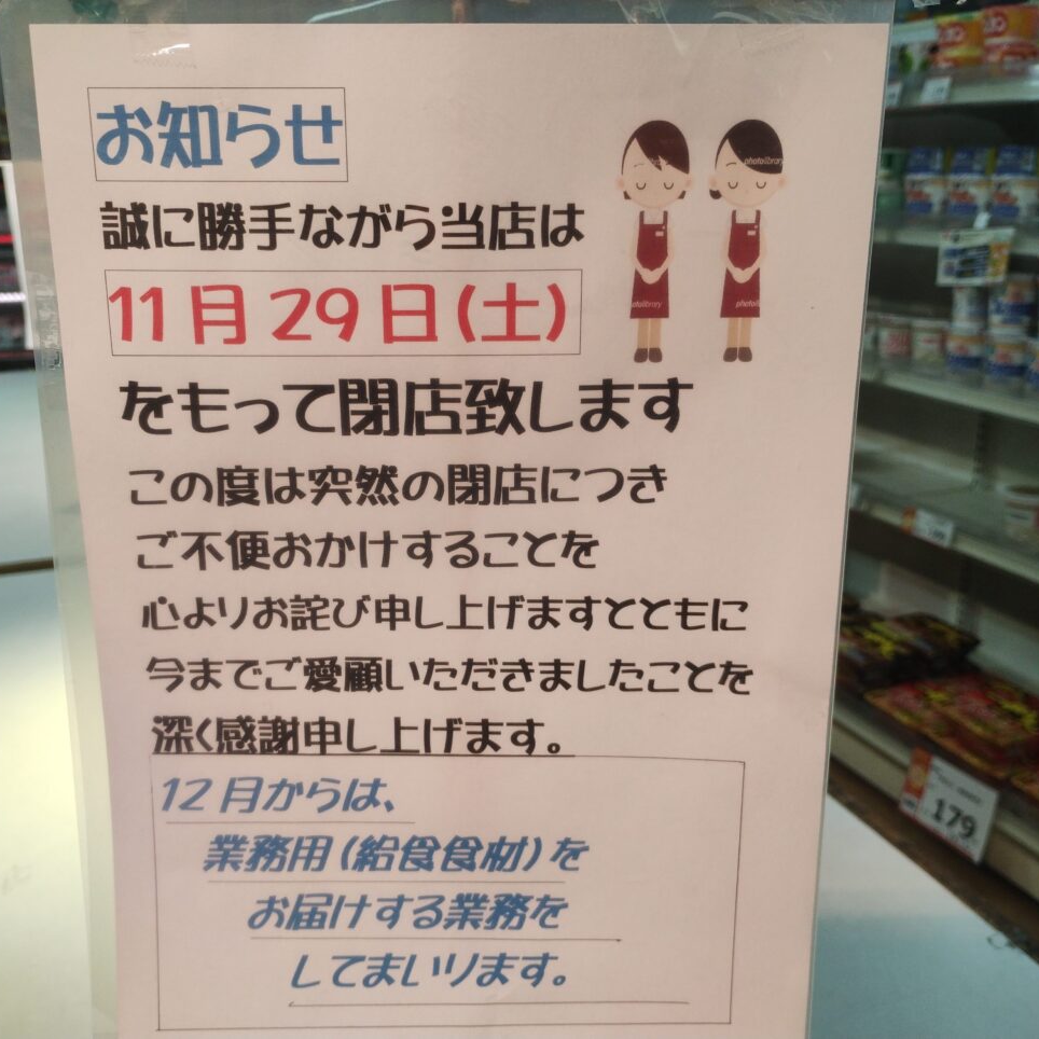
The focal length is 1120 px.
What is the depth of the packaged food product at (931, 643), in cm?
251.8
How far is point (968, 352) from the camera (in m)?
2.126
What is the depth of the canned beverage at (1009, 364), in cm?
209.9
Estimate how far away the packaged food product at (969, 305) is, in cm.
215.5
